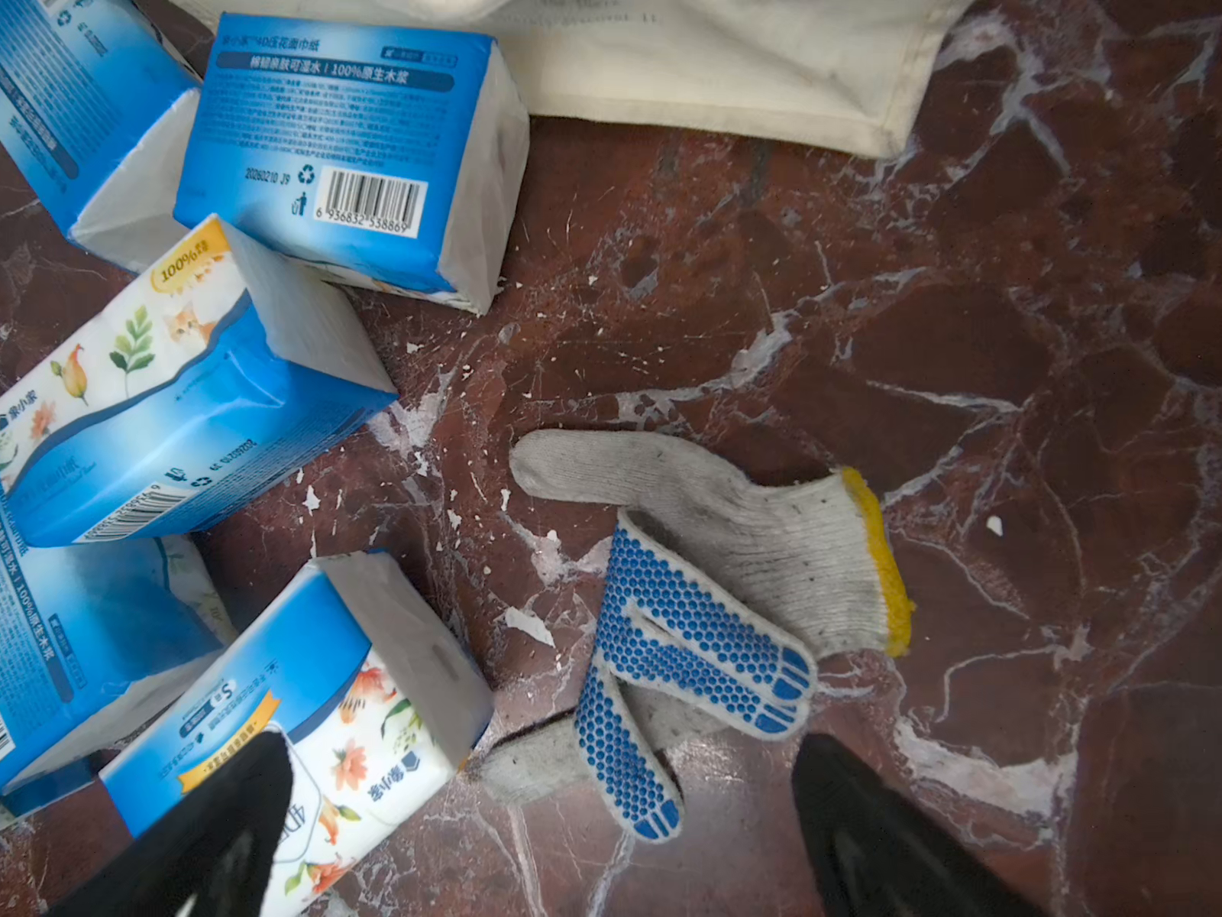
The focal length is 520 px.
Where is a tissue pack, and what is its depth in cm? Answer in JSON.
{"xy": [349, 670], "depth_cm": 19.0}
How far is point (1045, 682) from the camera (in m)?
0.206
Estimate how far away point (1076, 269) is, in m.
0.213
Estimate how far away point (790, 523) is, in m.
0.218
